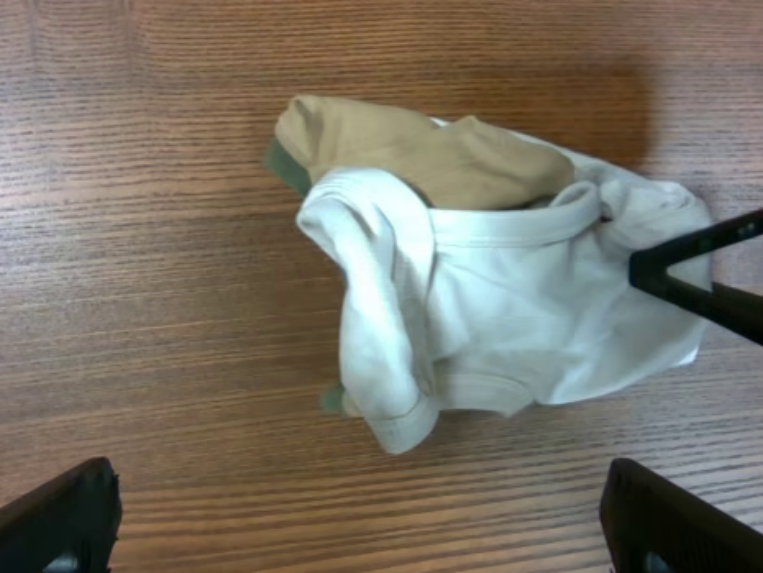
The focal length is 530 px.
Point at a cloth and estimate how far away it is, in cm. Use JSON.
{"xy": [471, 166], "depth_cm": 21.1}
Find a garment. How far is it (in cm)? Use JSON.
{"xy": [498, 320], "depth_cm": 22.8}
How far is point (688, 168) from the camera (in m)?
0.255
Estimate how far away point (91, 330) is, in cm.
22.5
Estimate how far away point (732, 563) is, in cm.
6.3
